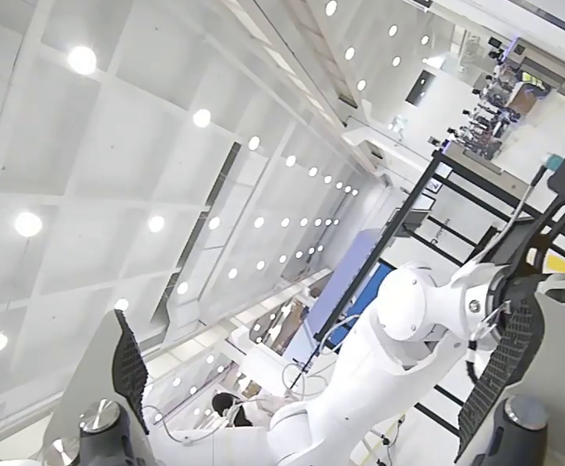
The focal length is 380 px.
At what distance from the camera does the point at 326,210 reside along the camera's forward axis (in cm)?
680.0

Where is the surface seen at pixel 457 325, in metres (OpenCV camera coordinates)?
(0.153, 0.082, 0.313)

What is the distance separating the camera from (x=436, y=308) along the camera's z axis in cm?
33.2

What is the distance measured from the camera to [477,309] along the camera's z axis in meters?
0.30

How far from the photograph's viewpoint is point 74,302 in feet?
14.56

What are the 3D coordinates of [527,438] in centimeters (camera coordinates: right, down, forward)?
(4.6, 3.8, 6.1)

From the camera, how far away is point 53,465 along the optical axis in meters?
0.08

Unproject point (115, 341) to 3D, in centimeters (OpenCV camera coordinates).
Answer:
(-4.6, 3.0, 10.3)

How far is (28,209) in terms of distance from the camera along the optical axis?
3.77 meters

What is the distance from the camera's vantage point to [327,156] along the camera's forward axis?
6.57m

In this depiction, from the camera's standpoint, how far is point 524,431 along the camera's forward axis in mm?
62

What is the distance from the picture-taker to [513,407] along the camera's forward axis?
6.5 centimetres
